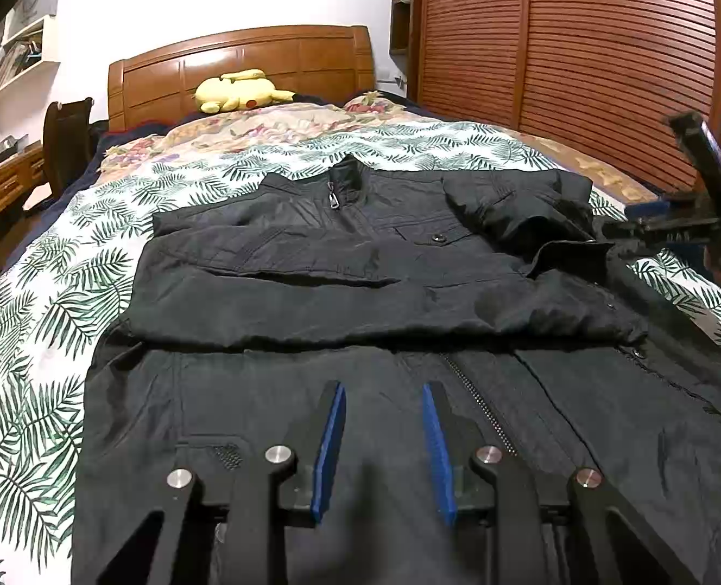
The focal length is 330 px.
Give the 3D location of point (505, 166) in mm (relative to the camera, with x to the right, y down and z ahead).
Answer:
(290, -259, 599)

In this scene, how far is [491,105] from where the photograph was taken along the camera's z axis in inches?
41.37

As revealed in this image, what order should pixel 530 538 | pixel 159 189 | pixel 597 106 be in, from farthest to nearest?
pixel 597 106
pixel 159 189
pixel 530 538

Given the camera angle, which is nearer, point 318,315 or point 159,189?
point 318,315

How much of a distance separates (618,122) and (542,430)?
0.92 metres

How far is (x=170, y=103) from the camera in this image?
1.27 m

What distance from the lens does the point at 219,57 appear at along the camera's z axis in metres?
1.28

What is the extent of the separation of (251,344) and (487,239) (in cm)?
27.1

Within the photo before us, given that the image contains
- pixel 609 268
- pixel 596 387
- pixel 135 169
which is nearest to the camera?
pixel 596 387

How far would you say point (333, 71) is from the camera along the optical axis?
1.53m

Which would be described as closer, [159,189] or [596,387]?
[596,387]

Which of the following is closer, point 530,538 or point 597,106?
point 530,538

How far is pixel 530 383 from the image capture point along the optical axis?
0.614 ft

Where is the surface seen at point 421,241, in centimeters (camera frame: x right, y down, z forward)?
(6.7, -5.7, 36.5)

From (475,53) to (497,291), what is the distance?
1.28 meters

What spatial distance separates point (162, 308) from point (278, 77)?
1.66 metres

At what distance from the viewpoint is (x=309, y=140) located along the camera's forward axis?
91.8 cm

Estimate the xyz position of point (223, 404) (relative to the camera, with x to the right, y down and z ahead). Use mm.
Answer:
(-84, 67, 183)

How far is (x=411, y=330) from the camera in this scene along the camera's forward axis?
0.22 m

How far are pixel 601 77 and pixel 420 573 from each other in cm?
108.3

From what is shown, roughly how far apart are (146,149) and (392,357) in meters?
1.38

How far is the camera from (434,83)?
132.4cm

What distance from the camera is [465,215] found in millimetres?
380
